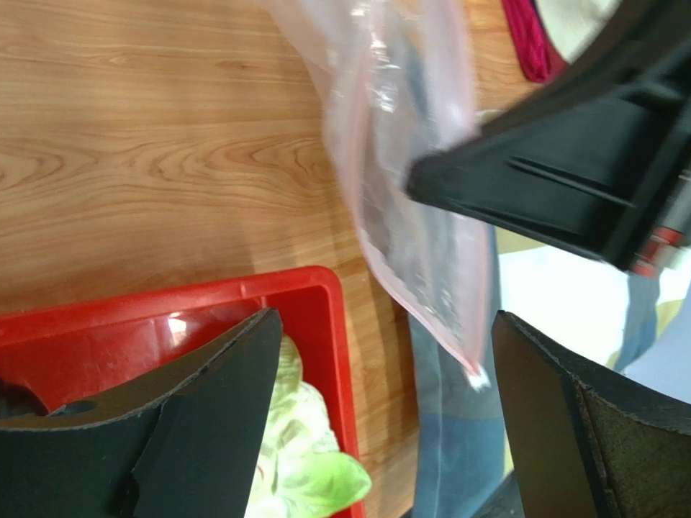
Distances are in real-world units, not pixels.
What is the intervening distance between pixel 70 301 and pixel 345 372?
6.95 inches

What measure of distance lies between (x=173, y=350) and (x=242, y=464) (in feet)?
0.763

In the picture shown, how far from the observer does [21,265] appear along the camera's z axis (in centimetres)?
28.1

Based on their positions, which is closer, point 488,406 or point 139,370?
point 139,370

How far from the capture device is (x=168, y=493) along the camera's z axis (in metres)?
0.077

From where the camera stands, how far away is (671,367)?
75.2cm

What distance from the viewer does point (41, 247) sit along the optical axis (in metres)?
0.286

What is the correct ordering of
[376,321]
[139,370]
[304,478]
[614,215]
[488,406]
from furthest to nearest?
[376,321] > [488,406] > [139,370] > [304,478] > [614,215]

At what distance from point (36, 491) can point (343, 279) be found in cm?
37.4

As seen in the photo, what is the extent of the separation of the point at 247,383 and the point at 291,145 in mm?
302

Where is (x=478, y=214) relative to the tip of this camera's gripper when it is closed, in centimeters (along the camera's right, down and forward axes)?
(3.5, -3.7, 1.8)

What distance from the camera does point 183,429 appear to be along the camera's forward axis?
0.083 metres

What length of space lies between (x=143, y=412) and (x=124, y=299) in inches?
7.36

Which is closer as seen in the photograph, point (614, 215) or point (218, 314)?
point (614, 215)

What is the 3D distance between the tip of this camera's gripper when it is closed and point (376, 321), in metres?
0.306

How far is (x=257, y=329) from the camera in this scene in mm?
126

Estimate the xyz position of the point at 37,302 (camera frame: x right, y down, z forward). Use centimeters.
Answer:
(-17.7, 2.5, 28.5)

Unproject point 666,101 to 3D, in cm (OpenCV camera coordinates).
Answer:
(10.7, -5.3, 14.6)

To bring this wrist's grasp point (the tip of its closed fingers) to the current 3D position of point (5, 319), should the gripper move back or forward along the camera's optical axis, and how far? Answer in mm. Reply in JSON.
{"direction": "forward", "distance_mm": 64}

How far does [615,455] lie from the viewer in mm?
66

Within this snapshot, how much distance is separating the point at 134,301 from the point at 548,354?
20.8cm

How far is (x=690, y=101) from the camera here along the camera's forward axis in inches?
5.62

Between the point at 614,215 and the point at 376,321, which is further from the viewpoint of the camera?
the point at 376,321

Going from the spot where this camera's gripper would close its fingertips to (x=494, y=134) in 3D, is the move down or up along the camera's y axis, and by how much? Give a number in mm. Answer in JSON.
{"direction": "up", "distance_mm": 64}

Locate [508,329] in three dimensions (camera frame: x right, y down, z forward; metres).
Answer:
(0.046, 0.020, 0.127)

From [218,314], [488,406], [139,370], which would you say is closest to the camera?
[139,370]

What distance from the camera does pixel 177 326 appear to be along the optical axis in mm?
329
